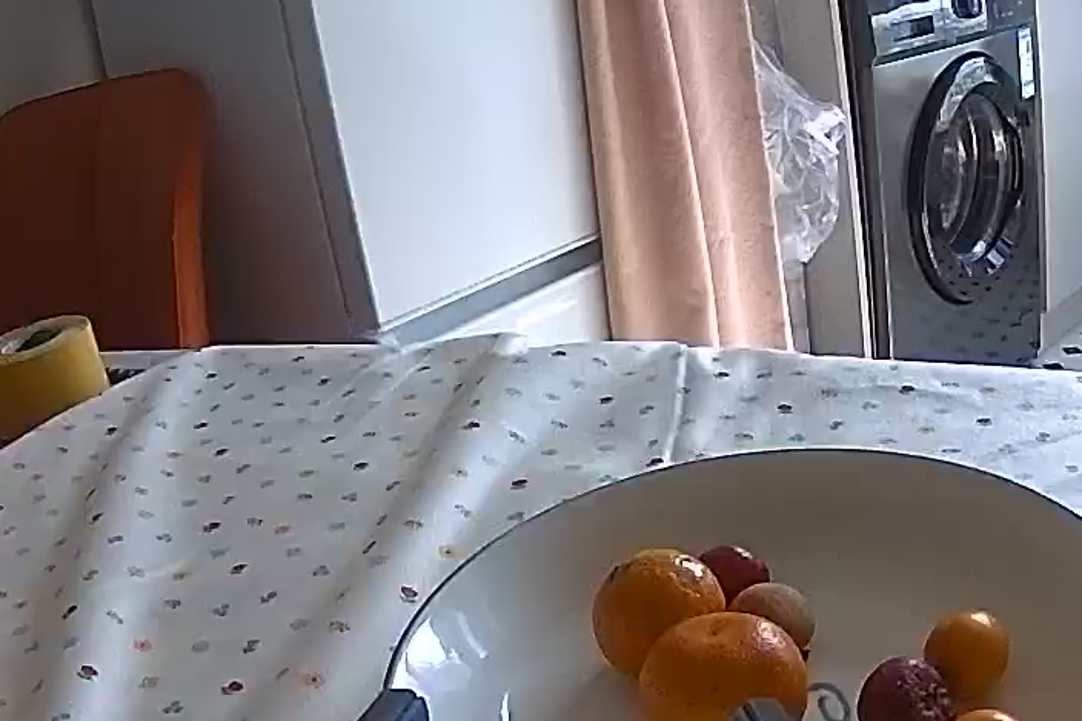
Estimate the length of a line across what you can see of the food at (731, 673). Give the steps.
Physical size ≈ 4.3 cm
Opposite edges: (648, 720), (791, 640)
Apparent size = √((791 - 648)² + (720 - 640)²) = 164 px
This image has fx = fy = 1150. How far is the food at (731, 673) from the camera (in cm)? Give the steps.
Depth = focal length · physical size / apparent size = 1150 · 4.3 / 164 = 30.2 cm
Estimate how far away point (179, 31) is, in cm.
122.2
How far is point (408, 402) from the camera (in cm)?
58.1
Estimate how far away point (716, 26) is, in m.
1.309
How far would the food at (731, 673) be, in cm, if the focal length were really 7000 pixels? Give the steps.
Depth = focal length · physical size / apparent size = 7000 · 4.3 / 164 = 183.5 cm
